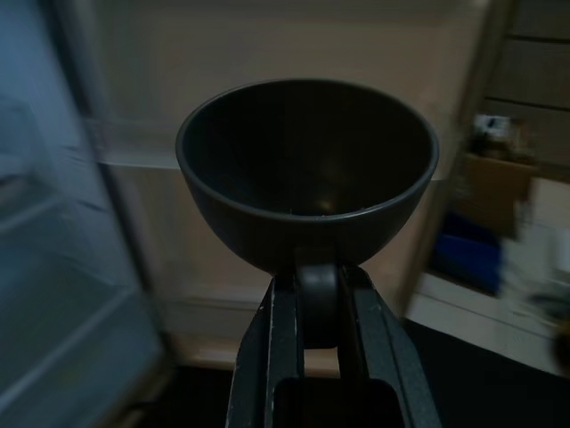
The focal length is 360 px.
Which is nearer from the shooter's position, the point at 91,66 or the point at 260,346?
the point at 260,346

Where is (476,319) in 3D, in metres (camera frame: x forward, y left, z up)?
(1.004, -0.541, -0.313)

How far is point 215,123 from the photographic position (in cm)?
14.0

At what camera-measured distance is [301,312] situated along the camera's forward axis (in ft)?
0.267

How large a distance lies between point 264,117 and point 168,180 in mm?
433

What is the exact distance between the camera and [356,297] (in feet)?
0.274

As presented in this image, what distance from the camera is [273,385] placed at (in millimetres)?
65

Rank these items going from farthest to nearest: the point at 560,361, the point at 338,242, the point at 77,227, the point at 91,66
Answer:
the point at 560,361 > the point at 77,227 > the point at 91,66 > the point at 338,242

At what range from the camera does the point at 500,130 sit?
1073 mm

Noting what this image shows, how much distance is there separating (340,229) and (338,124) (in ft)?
0.244

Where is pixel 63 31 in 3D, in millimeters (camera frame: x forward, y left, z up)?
(439, 270, 216)

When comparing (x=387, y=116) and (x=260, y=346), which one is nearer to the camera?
(x=260, y=346)

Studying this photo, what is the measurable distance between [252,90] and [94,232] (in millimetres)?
604

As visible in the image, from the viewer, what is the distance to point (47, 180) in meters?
0.604

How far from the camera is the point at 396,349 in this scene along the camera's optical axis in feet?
0.238

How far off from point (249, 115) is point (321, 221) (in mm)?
75

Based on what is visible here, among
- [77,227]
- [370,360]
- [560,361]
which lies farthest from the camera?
[560,361]

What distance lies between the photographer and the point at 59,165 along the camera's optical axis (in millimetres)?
578

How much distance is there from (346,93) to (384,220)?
0.228 feet

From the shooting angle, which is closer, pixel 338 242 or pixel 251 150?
pixel 338 242

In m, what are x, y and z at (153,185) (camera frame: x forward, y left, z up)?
(0.564, 0.205, 0.035)

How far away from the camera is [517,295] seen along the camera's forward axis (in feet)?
3.483

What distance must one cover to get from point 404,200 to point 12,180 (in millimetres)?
702
